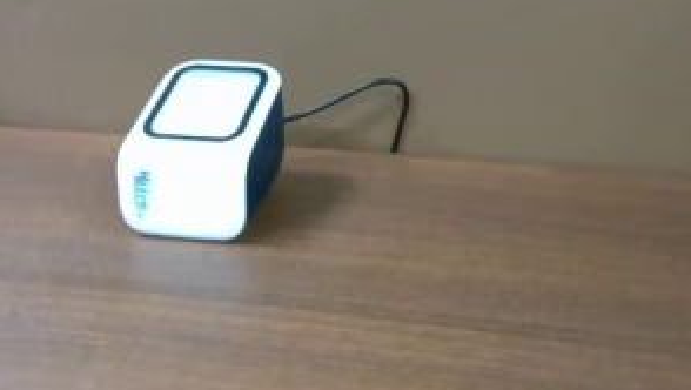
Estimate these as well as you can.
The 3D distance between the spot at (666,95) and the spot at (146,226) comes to 39 cm.
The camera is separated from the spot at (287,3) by 61 cm.
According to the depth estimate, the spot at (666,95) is 56 cm from the camera.
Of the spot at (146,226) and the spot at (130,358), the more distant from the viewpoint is the spot at (146,226).
